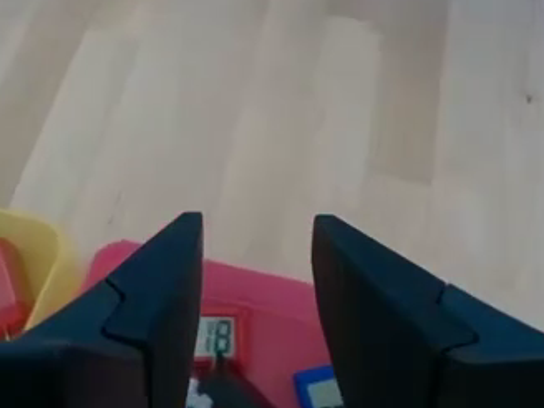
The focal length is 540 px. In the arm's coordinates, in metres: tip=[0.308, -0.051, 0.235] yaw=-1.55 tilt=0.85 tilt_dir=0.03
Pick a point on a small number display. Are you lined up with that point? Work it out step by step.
Small number display: pixel (218, 335)
Going straight down, the gripper lands at: (230, 367)
Offset right in the picture ≈ -0.007 m
Offset up in the picture ≈ 0.018 m
Picture right, in the arm's axes = (cos(yaw), sin(yaw)) = (cos(-1.55), sin(-1.55)) = (0.021, -1.000)
Picture up, in the arm's axes = (-sin(yaw), cos(yaw)) = (1.000, 0.021)
Move = offset right × picture right + offset up × picture up = -0.007 × (0.021, -1.000) + 0.018 × (1.000, 0.021) = (0.018, 0.007) m
Goal = tip + move = (0.308, -0.051) + (0.018, 0.007) = (0.326, -0.044) m
Length of the move = √(0.018² + 0.007²) = 0.019 m
Lined up (within 0.02 m)? 0.019 < 0.02, so yes
